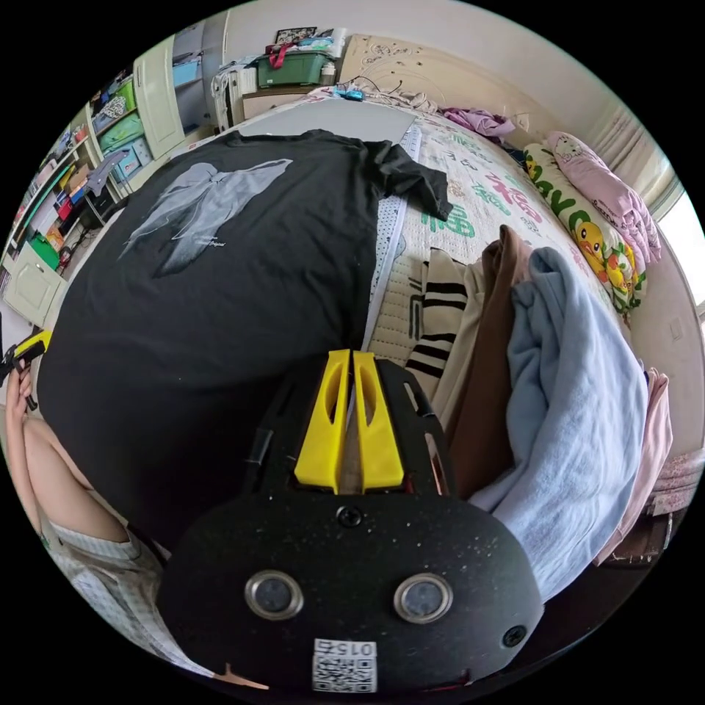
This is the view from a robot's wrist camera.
Report the depth value at the point at (197,370). -> 20.9 cm
Estimate the distance between the camera and the point at (432,191). -> 31.4 cm
From where this photo was taken, how far away is the point at (274,289)? -> 24.9 cm
